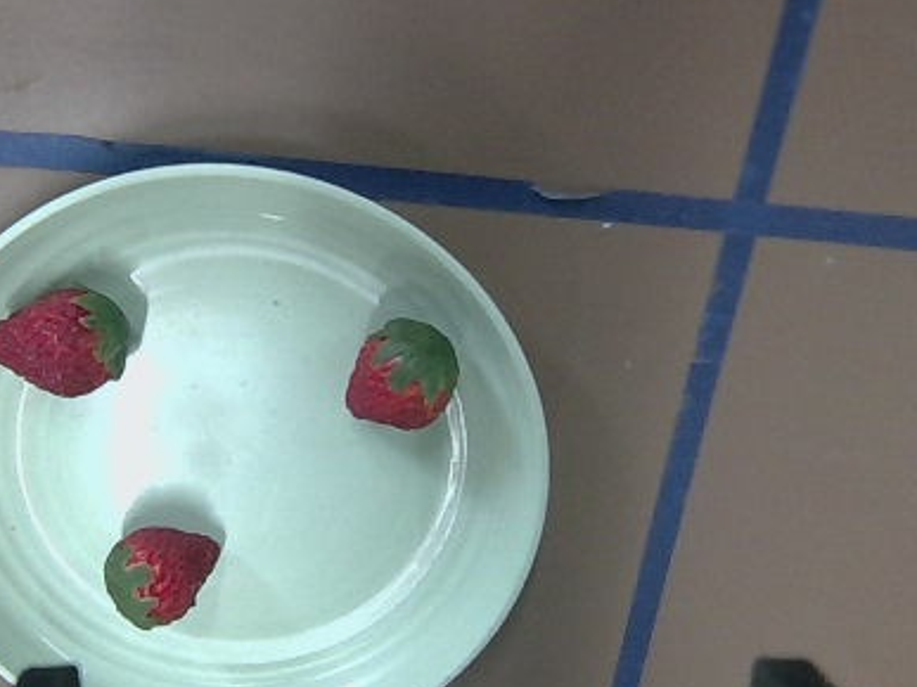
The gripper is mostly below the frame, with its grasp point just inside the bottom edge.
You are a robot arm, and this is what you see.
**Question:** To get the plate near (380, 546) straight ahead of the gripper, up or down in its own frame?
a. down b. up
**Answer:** a.

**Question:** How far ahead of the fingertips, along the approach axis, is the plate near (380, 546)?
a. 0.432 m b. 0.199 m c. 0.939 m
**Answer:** b.

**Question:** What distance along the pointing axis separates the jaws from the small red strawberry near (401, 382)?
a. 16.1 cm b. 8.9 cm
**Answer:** a.

